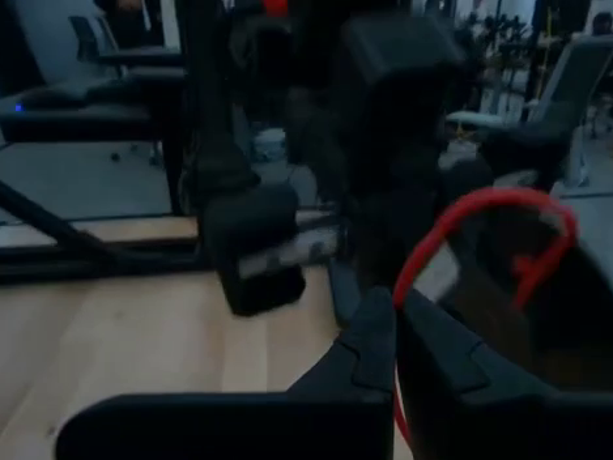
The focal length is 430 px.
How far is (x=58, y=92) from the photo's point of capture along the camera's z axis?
3.124 ft

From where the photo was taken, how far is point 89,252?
0.57 metres

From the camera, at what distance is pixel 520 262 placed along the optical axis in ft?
0.44

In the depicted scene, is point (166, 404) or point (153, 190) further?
point (153, 190)

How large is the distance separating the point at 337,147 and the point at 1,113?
3.043 ft

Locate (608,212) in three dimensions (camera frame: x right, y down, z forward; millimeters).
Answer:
(2048, -120, 2653)

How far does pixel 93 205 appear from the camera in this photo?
2809 mm

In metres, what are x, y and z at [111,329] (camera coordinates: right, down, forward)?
(-0.211, 0.110, 0.489)

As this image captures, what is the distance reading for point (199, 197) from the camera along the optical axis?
526 mm

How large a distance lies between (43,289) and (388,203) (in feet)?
1.75

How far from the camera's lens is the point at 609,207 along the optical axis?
8.994 ft

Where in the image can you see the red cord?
(404, 272)

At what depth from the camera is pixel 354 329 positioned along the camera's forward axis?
0.08m

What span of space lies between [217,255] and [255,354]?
29.4 centimetres

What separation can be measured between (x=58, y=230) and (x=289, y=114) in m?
0.43

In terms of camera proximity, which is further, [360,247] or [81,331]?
[81,331]

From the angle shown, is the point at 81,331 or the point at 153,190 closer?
the point at 81,331

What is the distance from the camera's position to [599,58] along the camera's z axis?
5.172 ft
